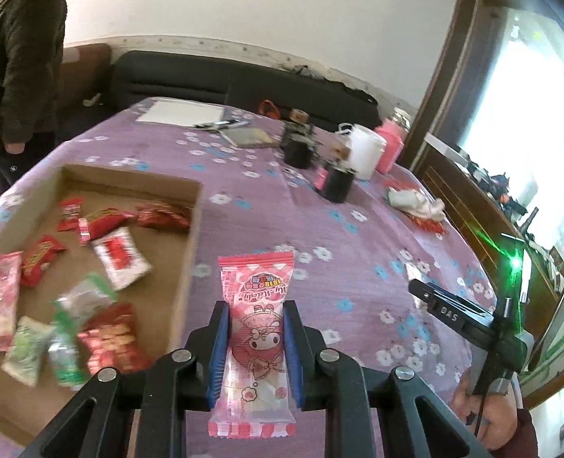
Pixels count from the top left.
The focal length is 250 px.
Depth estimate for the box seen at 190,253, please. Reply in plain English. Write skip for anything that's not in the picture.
The camera is 7.8 in from the box seen at 190,253.
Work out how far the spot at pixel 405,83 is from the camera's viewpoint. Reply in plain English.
Looks like 58.8 in.
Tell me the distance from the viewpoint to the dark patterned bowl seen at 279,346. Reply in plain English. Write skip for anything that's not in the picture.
skip
